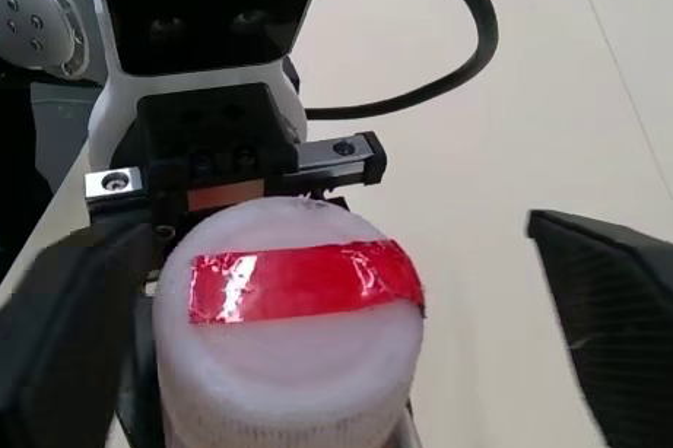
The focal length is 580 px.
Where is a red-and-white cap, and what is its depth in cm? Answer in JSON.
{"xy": [288, 308], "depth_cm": 8.7}
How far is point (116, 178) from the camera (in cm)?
13.6
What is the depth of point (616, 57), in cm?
49.2
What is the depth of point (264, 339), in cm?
8.4
